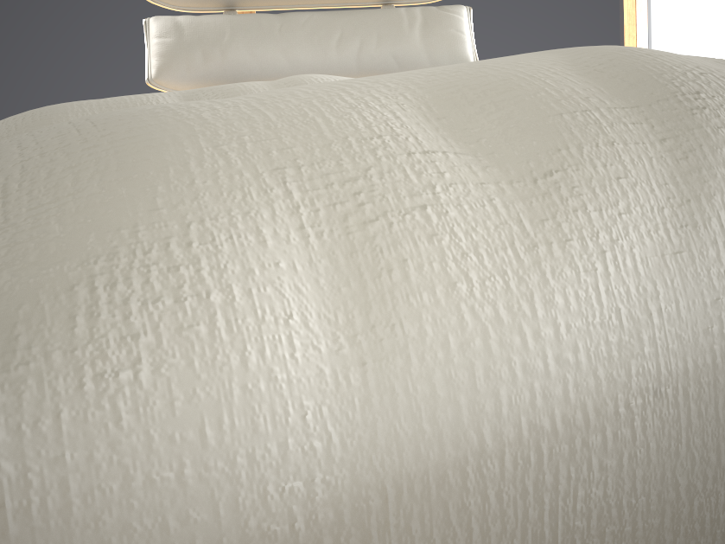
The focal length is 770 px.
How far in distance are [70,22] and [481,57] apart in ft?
4.87

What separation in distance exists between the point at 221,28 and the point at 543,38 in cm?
212

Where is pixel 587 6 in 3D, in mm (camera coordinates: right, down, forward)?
(946, -1117, 3184)

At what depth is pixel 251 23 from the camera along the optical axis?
4.18 feet

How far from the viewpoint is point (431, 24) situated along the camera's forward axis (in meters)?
1.30

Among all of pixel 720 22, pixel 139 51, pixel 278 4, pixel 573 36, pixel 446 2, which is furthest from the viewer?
pixel 720 22

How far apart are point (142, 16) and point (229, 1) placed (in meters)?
1.05

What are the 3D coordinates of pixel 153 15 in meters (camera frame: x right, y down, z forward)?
(-0.62, -0.76, 2.28)

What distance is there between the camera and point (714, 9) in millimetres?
3619

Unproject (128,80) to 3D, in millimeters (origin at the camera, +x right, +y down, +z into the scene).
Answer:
(-683, -558, 2258)

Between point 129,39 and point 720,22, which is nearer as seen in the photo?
point 129,39

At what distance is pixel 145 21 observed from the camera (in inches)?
51.1

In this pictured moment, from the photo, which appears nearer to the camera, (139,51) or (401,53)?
(401,53)

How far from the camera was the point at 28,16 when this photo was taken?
2111 millimetres

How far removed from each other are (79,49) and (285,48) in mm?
1158

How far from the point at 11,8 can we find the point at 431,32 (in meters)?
1.35

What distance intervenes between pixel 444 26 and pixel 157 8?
1283 millimetres

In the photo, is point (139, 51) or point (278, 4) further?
point (139, 51)

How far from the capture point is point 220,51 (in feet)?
4.13

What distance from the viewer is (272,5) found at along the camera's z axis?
136cm

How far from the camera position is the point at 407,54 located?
130 centimetres

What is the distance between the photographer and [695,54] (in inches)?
141

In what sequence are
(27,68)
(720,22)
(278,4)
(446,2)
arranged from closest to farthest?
(278,4) < (27,68) < (446,2) < (720,22)
